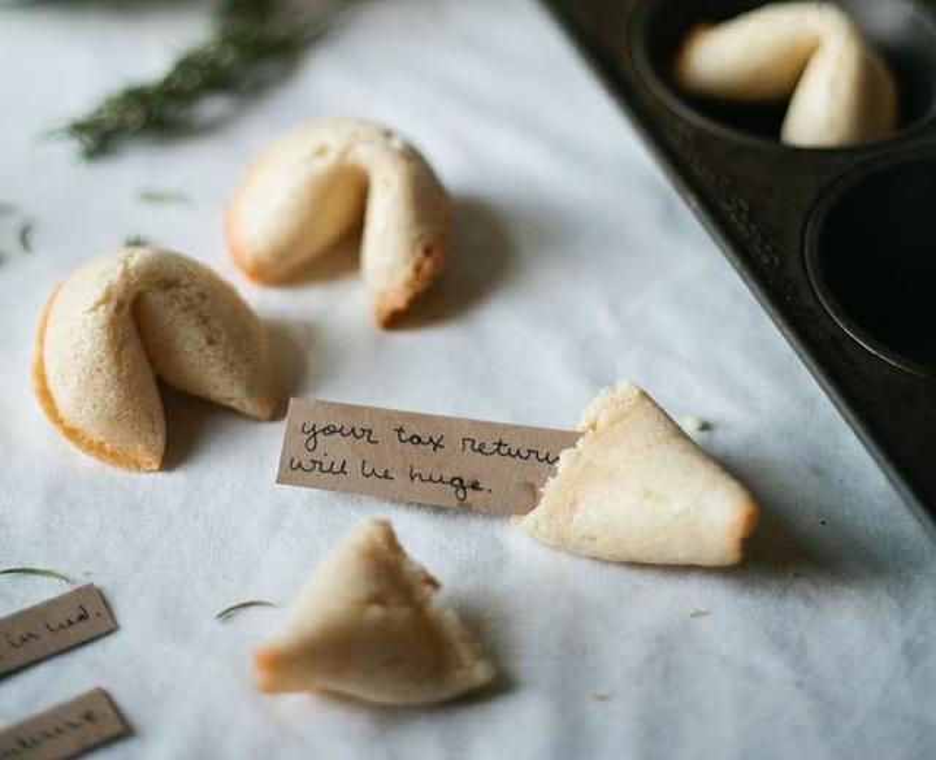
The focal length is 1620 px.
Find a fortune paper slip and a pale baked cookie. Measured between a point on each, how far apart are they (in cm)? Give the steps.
Fortune paper slip: at (420, 458), depth ≈ 36.4 cm
Pale baked cookie: at (372, 629), depth ≈ 32.3 cm
Offset across the image ≈ 3.3 cm
Depth offset = 36.4 - 32.3 = 4.1 cm
Straight-line distance = √(offset across the image² + depth offset²) = √(3.3² + 4.1²) = 5.3 cm
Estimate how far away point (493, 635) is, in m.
0.344
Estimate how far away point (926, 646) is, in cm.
34.0
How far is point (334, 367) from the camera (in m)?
0.398
